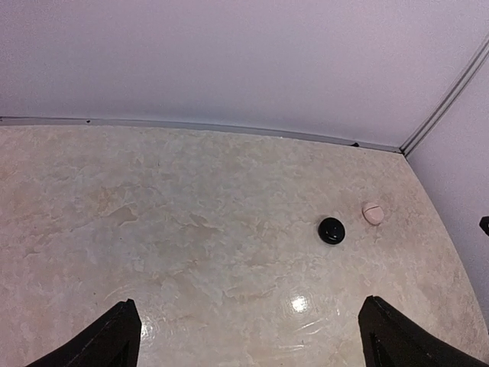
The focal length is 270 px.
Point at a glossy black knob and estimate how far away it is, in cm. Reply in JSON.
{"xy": [331, 228], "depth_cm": 44.3}
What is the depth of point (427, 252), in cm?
51.8
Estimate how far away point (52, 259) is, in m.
0.281
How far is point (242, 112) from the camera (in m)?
0.558
